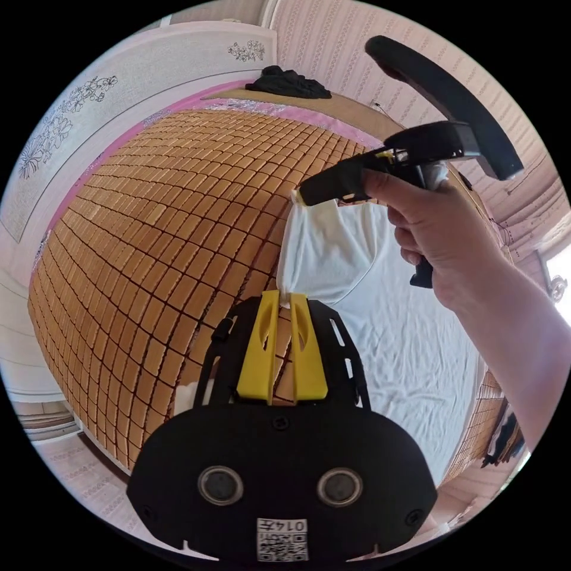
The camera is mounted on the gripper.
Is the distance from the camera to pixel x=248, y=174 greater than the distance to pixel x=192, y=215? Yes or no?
yes
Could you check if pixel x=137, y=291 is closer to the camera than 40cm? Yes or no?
yes
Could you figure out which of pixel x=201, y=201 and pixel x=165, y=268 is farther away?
pixel x=201, y=201
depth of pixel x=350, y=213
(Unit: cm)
23.9cm from the camera.
